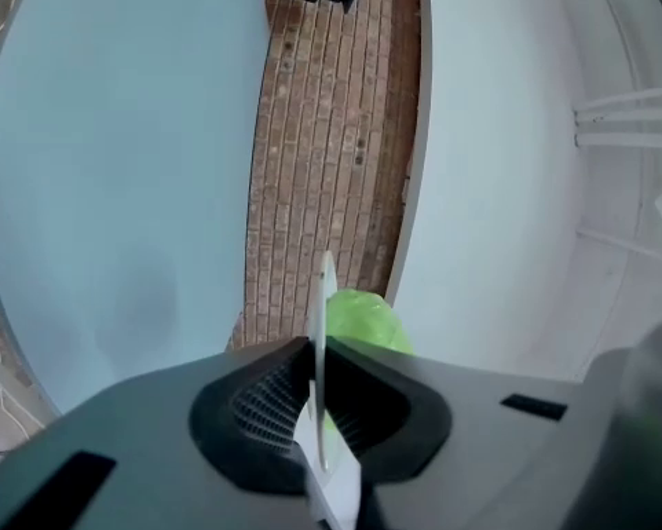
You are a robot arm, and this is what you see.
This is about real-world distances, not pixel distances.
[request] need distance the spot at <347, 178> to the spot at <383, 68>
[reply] They're about 0.520 meters apart.
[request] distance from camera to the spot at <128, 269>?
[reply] The depth is 0.184 meters.
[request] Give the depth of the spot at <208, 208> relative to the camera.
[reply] It's about 0.405 meters away.
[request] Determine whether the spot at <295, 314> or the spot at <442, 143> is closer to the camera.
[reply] That would be the spot at <442, 143>.
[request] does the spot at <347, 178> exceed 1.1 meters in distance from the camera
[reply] No.
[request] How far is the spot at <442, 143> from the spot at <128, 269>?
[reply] Just about 0.960 meters.
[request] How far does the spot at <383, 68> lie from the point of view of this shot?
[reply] Around 0.639 meters.
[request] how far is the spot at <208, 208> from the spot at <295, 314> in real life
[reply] 0.677 meters or so.
